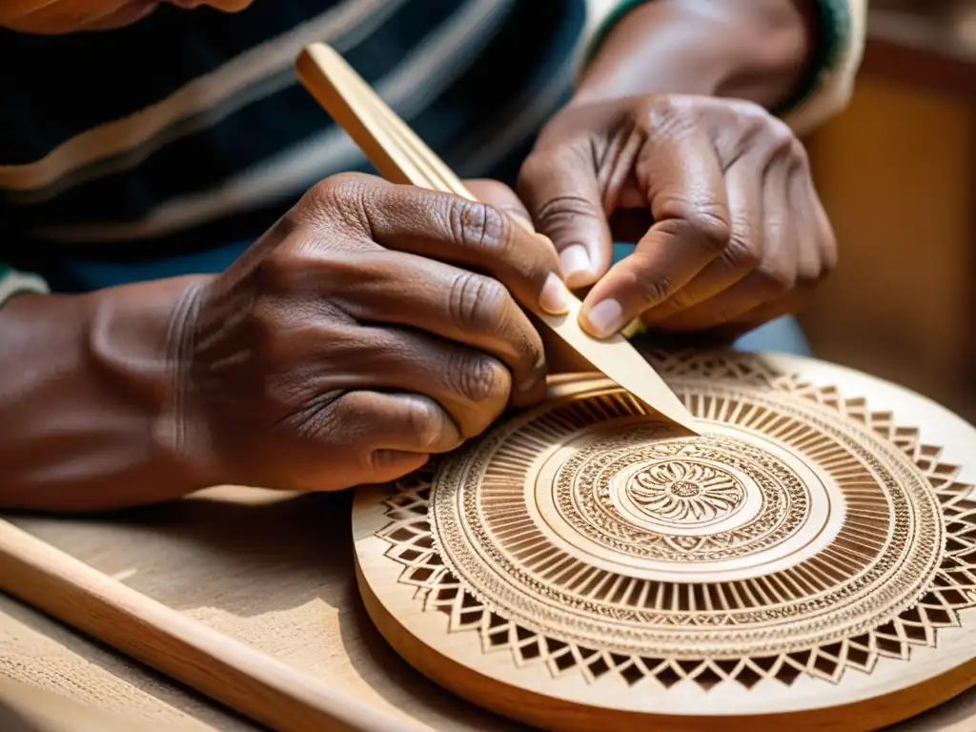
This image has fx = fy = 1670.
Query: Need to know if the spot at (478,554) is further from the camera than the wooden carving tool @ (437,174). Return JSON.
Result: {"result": false}
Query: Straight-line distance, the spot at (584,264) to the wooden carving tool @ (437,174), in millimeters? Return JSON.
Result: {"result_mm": 55}
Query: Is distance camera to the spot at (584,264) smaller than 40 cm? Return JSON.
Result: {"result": false}
